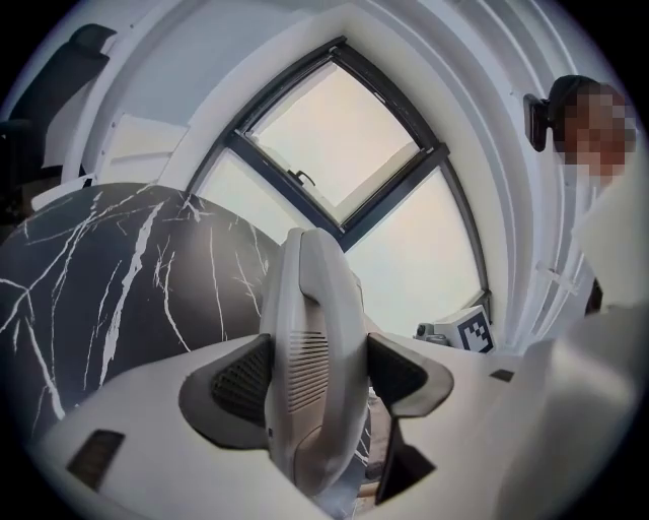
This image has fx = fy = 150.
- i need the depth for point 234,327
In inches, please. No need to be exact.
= 9
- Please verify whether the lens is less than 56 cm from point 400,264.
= No
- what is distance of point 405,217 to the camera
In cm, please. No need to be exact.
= 93
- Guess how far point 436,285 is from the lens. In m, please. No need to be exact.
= 1.18
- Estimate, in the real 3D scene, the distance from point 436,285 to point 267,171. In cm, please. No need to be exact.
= 157
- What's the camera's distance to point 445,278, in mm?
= 1157
